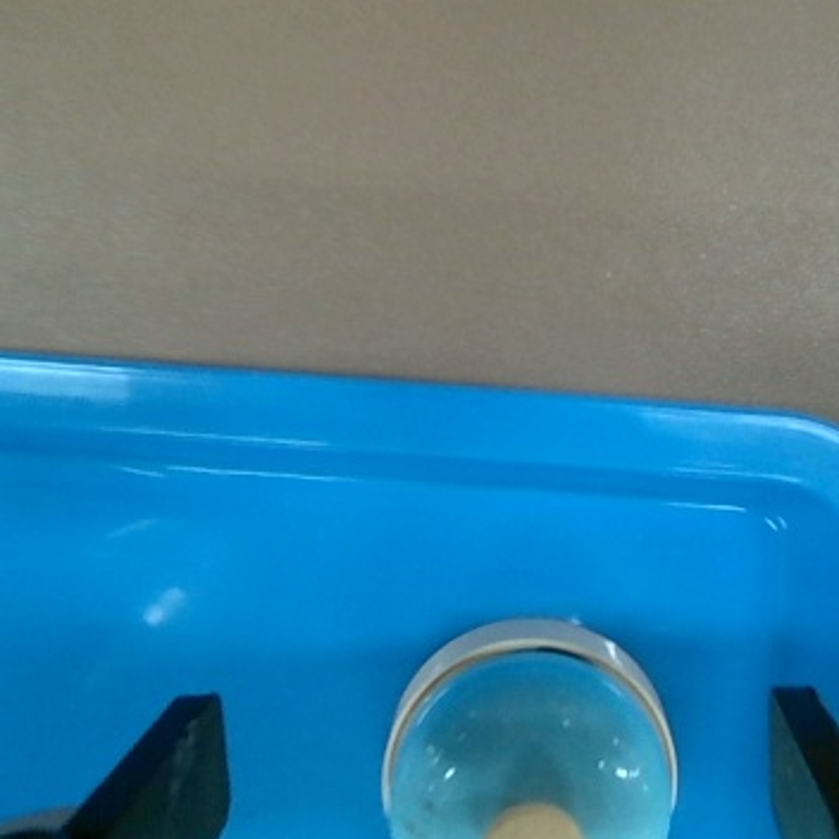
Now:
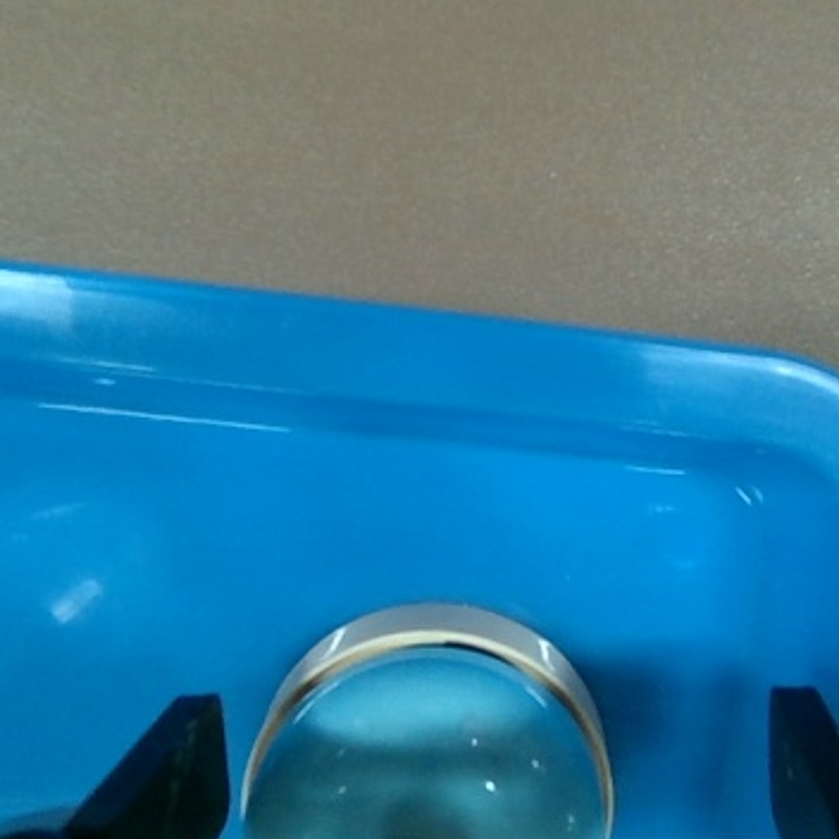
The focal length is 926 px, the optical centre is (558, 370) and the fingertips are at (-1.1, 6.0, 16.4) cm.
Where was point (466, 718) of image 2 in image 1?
[559, 706]
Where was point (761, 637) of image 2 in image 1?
[785, 630]
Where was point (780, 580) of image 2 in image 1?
[800, 588]
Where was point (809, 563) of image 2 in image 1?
[822, 574]
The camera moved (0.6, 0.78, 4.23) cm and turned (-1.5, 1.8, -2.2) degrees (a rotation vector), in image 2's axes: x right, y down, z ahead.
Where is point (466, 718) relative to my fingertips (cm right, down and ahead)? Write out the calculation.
Same point in image 1: (559, 706)
Lens distortion: small
Corrected for the turn = (559, 706) rotated by (1.5, -1.8, 2.2) degrees = (518, 678)
Parallax in x = 518 - 466 = 52 px
Pixels from centre = 518 - 558 = -40 px
Depth = (focal length * move right - pixels from centre * move ahead) / parallax = (926 * 0.6 - (-40) * 4.23) / 52 = (555.6 - (-169.2)) / 52 = 724.8 / 52 = 13.9 cm
Right of the camera = (x - centre x) * depth / focal length = (466 - 558) * 13.9 / 926 = -1.4 cm
Down from the camera = (y - centre y) * depth / focal length = (718 - 370) * 13.9 / 926 = 5.2 cm
From the fingertips = (right, down, depth) - fingertips = (-1.4, 5.2, 13.9) - (-1.1, 6.0, 16.4) = (-0.3, -0.8, -2.5) cm
Between the fingers? maybe
